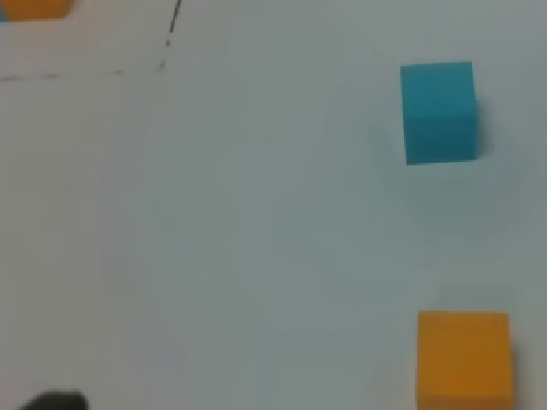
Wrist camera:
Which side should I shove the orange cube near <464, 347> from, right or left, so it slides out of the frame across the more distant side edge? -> Right.
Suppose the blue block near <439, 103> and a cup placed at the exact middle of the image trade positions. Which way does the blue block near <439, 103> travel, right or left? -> Left.
